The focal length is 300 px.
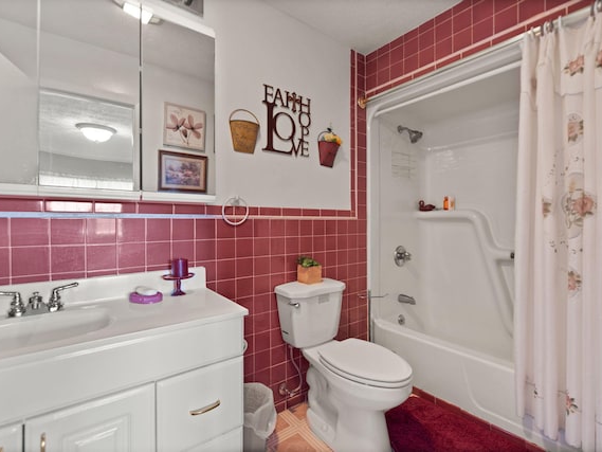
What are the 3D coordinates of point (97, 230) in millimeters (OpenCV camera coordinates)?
(-815, 17, 1203)

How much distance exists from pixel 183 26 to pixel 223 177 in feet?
2.32

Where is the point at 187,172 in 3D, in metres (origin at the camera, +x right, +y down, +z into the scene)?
(-0.53, -0.25, 1.39)

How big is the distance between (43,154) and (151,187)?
14.3 inches

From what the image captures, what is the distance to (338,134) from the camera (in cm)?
203

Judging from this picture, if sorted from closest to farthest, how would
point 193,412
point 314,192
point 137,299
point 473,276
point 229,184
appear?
1. point 193,412
2. point 137,299
3. point 229,184
4. point 314,192
5. point 473,276

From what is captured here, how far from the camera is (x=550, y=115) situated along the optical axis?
127cm

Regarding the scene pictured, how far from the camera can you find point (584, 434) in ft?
3.82

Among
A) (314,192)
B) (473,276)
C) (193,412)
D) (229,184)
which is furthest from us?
(473,276)

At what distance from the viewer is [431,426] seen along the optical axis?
1.58 metres

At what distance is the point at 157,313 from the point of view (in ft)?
3.41

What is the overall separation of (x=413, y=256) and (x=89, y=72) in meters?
2.34

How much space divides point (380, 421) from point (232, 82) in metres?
1.83

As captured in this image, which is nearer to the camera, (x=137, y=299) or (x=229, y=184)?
(x=137, y=299)

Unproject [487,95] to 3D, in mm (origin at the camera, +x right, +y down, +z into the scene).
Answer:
(1268, -887, 1986)

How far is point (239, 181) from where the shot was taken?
62.5 inches

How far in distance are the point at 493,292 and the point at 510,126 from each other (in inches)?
47.6

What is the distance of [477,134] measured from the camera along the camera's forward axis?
2.27 meters

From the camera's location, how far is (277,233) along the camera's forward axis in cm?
172

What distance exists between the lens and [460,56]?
5.44 feet

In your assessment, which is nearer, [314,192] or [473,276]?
[314,192]

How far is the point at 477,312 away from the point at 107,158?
99.1 inches

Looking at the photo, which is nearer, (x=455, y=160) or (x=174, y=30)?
(x=174, y=30)
